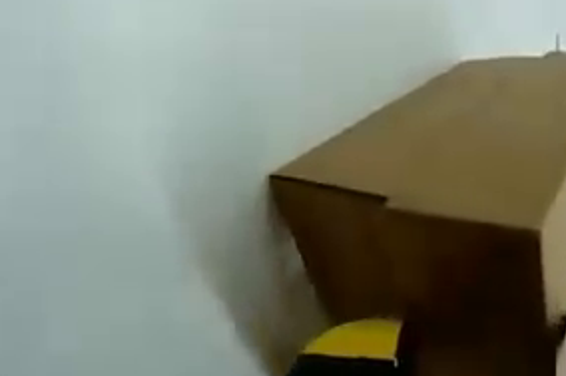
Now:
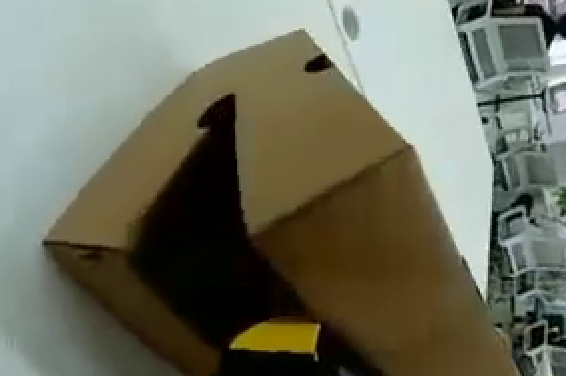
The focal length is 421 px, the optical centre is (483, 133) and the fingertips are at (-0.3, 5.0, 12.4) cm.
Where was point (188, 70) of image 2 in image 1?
[448, 61]
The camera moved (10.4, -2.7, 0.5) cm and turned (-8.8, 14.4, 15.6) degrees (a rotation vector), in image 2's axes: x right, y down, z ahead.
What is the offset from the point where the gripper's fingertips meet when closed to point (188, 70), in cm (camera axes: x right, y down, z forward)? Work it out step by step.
Same point in image 1: (448, 61)
Lens distortion: too large to triangulate
Estimated depth: about 21.5 cm
Right of the camera: about -18.6 cm
Down from the camera: about -4.0 cm
Offset = (right, down, depth) - fingertips = (-18.6, -4.0, 21.5) - (-0.3, 5.0, 12.4) = (-18.3, -9.0, 9.1) cm
Between the fingers? no
